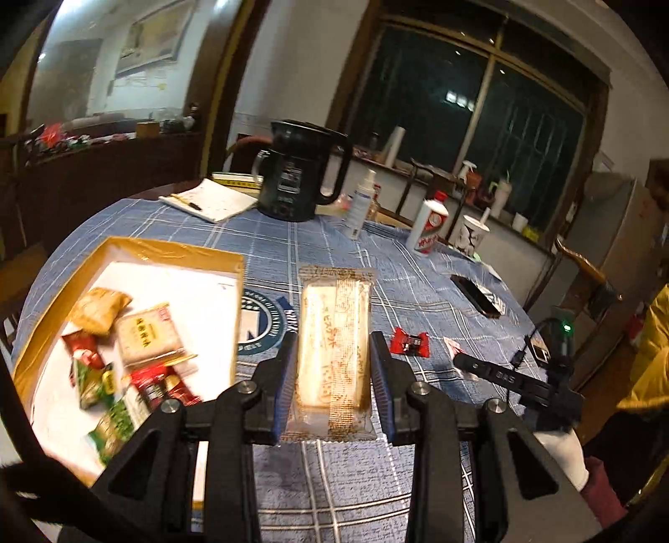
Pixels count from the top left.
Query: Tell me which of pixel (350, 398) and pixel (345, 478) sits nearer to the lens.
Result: Pixel (350, 398).
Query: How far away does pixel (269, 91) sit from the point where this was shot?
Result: 60.4 inches.
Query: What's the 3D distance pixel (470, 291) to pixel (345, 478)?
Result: 20.8 inches.
